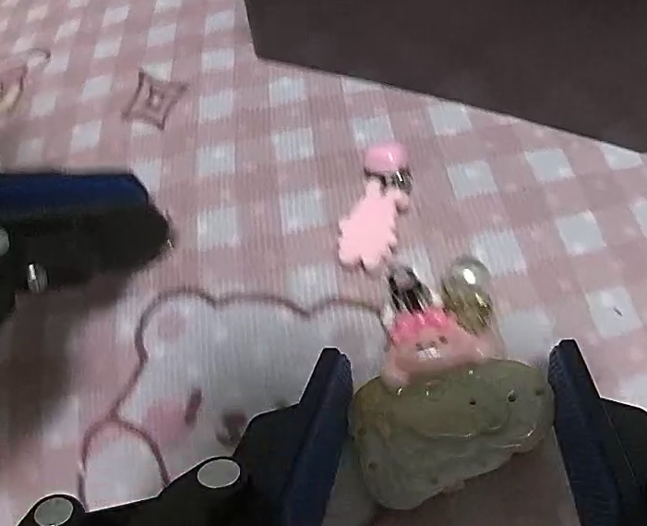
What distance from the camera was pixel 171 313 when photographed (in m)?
0.147

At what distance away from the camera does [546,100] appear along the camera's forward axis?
0.154 metres

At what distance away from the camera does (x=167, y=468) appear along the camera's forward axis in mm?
127

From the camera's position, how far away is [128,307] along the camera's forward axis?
0.491ft

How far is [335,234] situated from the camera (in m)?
0.153

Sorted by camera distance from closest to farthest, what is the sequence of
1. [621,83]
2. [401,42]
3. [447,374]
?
[447,374]
[621,83]
[401,42]

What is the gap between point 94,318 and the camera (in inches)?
5.89

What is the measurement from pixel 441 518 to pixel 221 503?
58mm

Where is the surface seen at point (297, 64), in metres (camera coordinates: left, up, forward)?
(0.010, 0.067, 0.187)

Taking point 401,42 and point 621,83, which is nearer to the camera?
point 621,83

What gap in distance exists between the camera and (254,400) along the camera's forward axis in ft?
0.436

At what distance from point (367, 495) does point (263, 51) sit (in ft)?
0.476

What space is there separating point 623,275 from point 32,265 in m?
0.146

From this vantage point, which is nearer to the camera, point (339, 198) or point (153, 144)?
point (339, 198)

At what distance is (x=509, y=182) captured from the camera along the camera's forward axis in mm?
154

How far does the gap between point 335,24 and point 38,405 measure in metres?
0.140

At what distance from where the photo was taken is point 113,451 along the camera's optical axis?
130 mm

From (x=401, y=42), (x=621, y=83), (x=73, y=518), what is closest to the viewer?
(x=73, y=518)

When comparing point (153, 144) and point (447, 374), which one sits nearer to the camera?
point (447, 374)

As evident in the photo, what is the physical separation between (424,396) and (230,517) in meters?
0.050

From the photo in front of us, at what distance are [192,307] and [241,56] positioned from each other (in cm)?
9.7

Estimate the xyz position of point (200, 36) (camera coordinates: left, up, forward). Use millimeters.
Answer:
(50, 85, 205)

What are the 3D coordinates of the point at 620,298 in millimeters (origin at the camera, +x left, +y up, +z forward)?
(-75, -10, 132)
